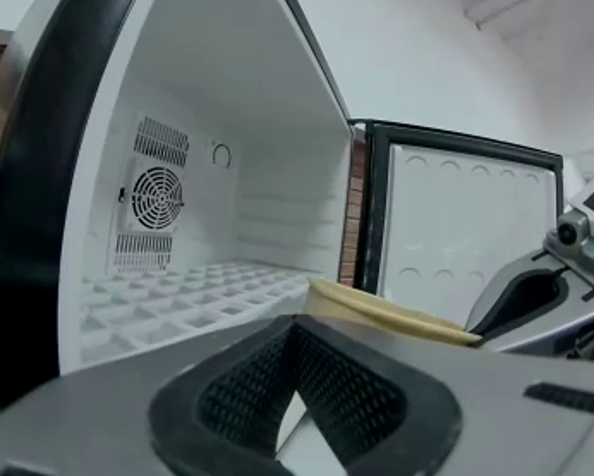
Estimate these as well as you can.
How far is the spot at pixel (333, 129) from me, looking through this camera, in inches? That's 14.8 inches.
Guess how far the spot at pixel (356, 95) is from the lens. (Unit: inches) Maybe 35.0 inches.
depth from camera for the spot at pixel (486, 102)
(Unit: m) I'd estimate 1.449 metres.
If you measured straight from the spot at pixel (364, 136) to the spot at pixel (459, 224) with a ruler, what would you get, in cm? I get 21.3 centimetres.
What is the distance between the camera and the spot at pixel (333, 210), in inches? It's roughly 15.9 inches from the lens.
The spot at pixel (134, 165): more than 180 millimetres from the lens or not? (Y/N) Y.
